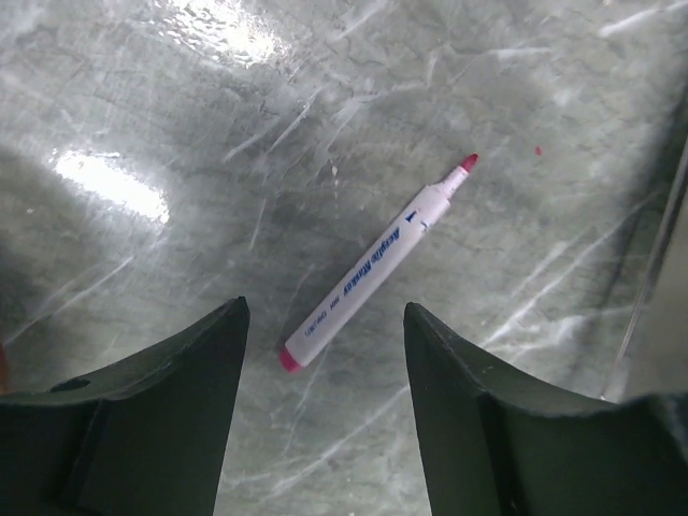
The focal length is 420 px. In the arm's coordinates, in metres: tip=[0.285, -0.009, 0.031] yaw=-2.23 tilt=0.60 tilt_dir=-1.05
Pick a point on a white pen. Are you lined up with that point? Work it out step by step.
White pen: pixel (428, 206)
Spot straight below the gripper: (314, 286)
Error right in the image: about 0.043 m
Error up in the image: about 0.033 m
Image right, in the arm's axes = (cos(yaw), sin(yaw)) = (cos(-2.23), sin(-2.23)) = (-0.612, -0.790)
Image up, in the arm's axes = (-sin(yaw), cos(yaw)) = (0.790, -0.612)
Move = error right * image right + error up * image up = 0.043 * (-0.612, -0.790) + 0.033 * (0.790, -0.612) = (0.000, -0.054) m
Target = tip + move = (0.285, -0.009) + (0.000, -0.054) = (0.285, -0.063) m
Length of the move = sqrt(0.000^2 + (-0.054)^2) = 0.054 m
Lined up (within 0.02 m)? 0.054 >= 0.02, so no
